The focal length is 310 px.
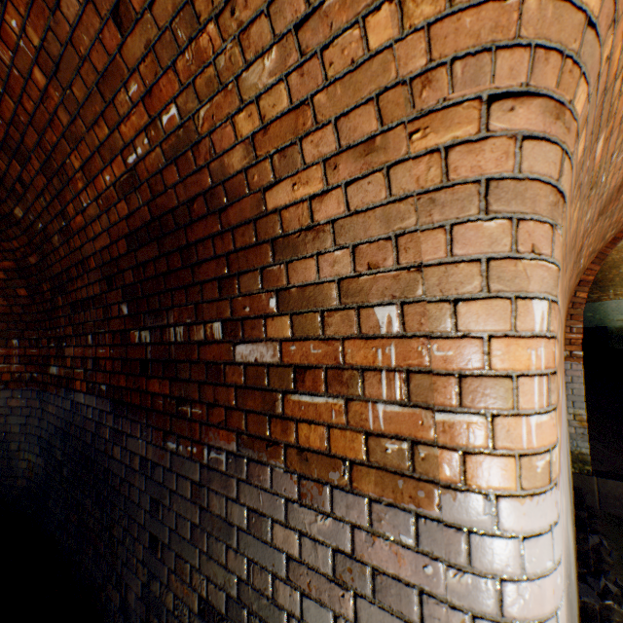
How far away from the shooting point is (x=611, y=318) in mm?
14859

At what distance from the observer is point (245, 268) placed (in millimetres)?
1247

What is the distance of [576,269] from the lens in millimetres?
3375

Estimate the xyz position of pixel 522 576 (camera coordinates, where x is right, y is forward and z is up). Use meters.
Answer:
(0.48, 0.71, -0.61)

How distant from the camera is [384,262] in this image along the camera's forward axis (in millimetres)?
877

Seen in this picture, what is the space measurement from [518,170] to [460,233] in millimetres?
185

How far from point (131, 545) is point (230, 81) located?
242 cm

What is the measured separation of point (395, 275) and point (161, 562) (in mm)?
1873

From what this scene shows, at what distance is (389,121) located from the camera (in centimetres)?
83

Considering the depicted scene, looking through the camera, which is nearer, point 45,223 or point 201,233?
point 201,233

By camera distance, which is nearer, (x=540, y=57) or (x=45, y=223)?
(x=540, y=57)

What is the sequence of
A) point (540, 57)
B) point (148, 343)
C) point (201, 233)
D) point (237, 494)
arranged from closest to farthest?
1. point (540, 57)
2. point (237, 494)
3. point (201, 233)
4. point (148, 343)

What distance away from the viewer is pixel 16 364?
3467mm

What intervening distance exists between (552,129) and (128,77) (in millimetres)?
1604

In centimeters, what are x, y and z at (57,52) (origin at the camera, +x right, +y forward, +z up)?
(-120, 148, 123)

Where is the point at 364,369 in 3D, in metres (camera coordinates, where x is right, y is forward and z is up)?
(0.16, 0.92, -0.17)

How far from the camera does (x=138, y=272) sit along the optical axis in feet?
6.00

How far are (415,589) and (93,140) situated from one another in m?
2.36

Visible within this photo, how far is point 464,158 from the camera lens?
29.4 inches

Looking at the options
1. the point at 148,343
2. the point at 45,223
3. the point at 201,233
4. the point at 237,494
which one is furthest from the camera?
the point at 45,223

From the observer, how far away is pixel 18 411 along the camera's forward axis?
3.43m

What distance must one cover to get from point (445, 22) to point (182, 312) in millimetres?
1439

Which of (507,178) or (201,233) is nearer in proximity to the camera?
(507,178)
